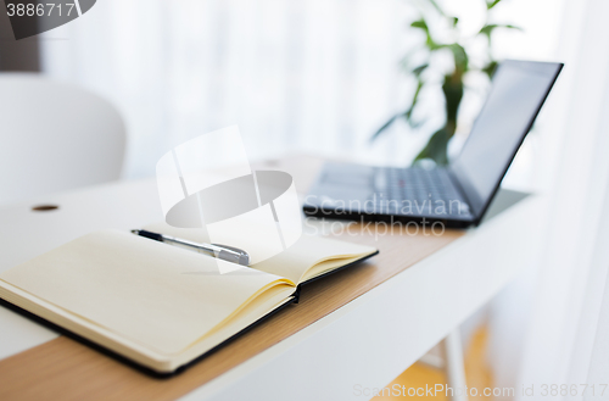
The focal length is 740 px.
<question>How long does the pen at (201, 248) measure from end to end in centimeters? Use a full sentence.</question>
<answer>Measured along its longest side, the pen at (201, 248) is about 12.0 cm.</answer>
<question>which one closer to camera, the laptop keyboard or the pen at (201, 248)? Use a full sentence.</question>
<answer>Checking the laptop keyboard against the pen at (201, 248), the one with less depth is the pen.</answer>
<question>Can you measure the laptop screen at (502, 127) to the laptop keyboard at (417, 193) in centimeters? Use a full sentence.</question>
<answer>Measured in 3D, the distance from the laptop screen at (502, 127) to the laptop keyboard at (417, 193) is 13.8 cm.</answer>
